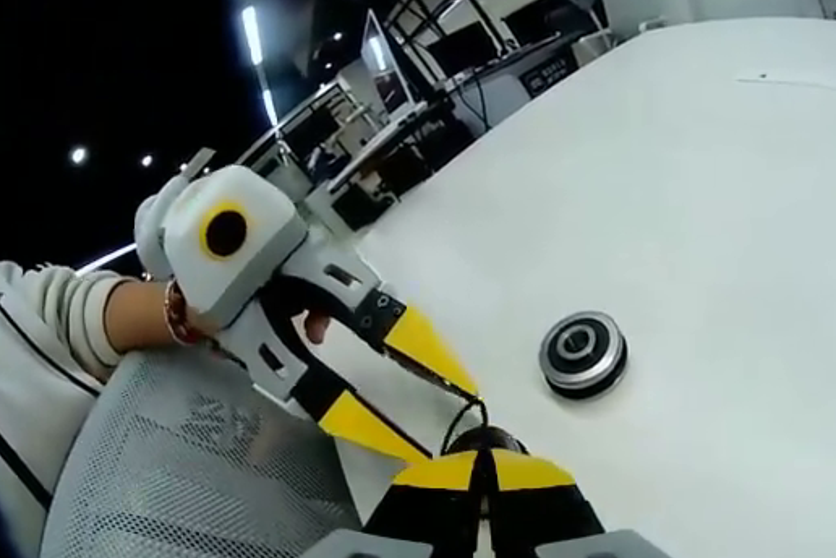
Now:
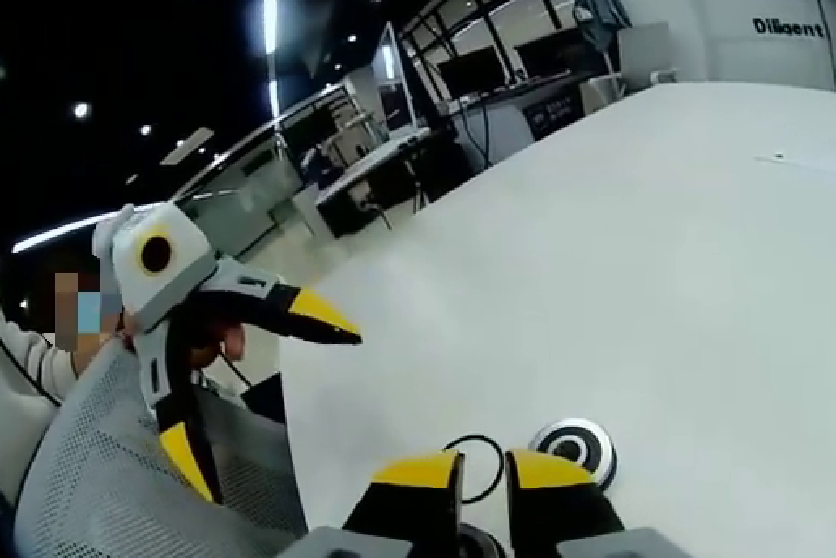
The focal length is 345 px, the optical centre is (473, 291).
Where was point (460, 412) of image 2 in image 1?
[479, 336]
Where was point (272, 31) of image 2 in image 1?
[257, 42]
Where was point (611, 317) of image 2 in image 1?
[611, 229]
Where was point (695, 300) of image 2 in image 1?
[690, 204]
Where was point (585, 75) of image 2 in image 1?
[575, 35]
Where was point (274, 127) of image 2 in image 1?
[275, 135]
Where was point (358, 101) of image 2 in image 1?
[355, 95]
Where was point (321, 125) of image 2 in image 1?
[322, 125]
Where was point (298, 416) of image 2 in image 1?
hidden
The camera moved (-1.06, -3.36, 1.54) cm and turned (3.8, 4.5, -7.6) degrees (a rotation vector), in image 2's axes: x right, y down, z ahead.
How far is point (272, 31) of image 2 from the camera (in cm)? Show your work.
Match in image 1: (257, 42)
Lens distortion: too large to triangulate
Depth ≈ 216.6 cm
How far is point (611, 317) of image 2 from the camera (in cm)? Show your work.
Match in image 1: (611, 229)
Lens distortion: too large to triangulate
Depth ≈ 22.1 cm
